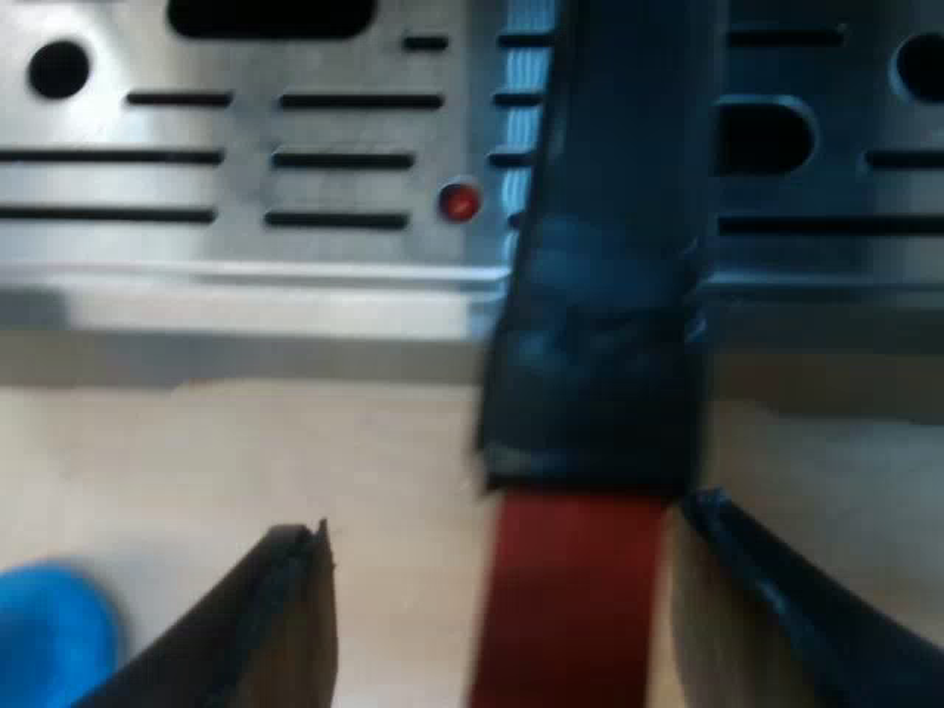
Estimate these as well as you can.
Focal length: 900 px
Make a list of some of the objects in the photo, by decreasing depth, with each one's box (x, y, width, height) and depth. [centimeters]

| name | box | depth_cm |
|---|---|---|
| perforated metal tray | [0, 0, 944, 381] | 22.9 |
| black and red handle | [471, 0, 252, 708] | 9.8 |

